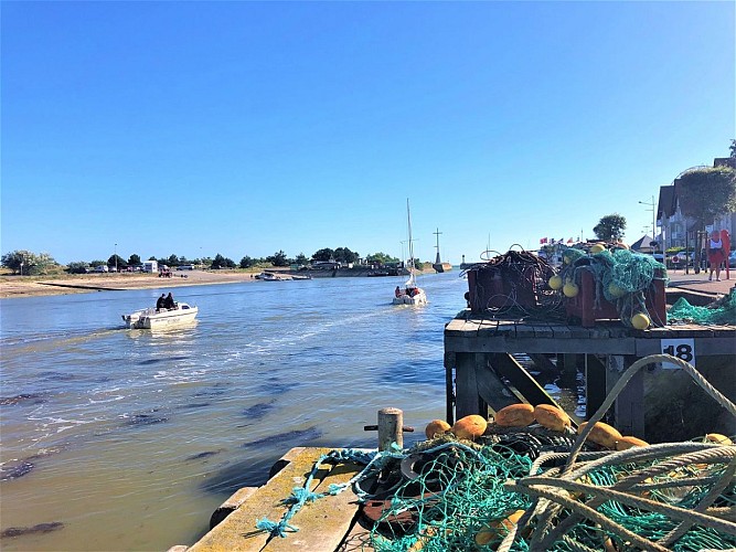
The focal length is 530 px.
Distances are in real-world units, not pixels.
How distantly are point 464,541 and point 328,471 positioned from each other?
224 cm

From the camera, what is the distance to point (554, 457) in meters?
3.67

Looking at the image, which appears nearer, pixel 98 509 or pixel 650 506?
pixel 650 506

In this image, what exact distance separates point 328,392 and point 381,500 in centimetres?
927

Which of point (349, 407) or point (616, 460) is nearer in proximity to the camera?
point (616, 460)

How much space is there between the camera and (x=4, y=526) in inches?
271

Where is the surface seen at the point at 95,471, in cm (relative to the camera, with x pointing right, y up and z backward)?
(-446, -320, -865)

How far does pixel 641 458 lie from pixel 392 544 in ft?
5.22

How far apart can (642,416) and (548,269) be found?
255 centimetres

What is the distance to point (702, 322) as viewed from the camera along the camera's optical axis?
6344 millimetres

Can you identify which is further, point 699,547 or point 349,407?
point 349,407

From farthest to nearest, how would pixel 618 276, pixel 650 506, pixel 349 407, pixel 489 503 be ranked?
pixel 349 407, pixel 618 276, pixel 489 503, pixel 650 506

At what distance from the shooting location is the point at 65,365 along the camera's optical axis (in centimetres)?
1933

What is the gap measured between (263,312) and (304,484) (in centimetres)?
3673

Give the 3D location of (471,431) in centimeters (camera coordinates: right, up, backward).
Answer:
(91, -136, -462)

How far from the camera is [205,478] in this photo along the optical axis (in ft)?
26.4

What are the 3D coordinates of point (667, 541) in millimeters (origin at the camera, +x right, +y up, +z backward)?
(1292, -1146, -2283)

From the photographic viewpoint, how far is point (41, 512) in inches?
283

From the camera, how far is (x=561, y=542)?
2510mm

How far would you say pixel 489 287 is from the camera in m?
7.73

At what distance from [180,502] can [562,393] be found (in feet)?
28.2

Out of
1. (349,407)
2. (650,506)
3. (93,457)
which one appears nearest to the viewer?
(650,506)

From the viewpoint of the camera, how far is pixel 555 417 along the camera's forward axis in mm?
4633
